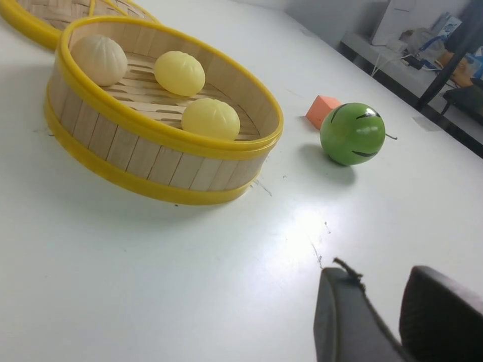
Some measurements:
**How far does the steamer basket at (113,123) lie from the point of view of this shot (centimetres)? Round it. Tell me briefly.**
Along the camera's viewing axis, the steamer basket at (113,123) is 35 centimetres out.

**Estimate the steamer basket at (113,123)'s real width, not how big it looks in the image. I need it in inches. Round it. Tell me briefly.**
Measured across, the steamer basket at (113,123) comes to 8 inches.

